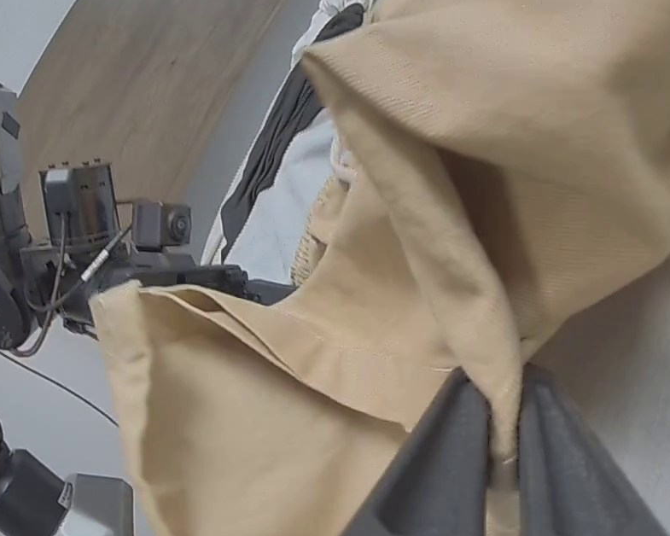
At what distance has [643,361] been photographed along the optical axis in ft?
0.337

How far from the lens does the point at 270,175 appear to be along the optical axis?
1.590ft

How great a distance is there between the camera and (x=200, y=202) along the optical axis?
95.1cm

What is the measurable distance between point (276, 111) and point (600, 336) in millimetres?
501

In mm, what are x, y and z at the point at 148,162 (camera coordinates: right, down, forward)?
(-385, -190, 901)

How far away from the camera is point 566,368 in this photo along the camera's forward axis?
128mm

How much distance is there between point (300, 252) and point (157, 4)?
80.9cm

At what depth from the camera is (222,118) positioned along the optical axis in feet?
3.060

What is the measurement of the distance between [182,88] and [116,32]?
18.6cm

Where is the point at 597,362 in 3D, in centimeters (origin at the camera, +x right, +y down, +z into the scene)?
(7.4, 3.2, 11.8)

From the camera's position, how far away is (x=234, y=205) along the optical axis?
577 mm

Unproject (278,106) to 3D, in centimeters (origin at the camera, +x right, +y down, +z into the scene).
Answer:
(-7.7, -19.5, 54.4)

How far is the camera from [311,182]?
400 millimetres

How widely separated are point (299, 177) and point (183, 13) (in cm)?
68.9

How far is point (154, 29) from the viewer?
85.6 centimetres

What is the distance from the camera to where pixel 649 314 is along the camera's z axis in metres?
0.104
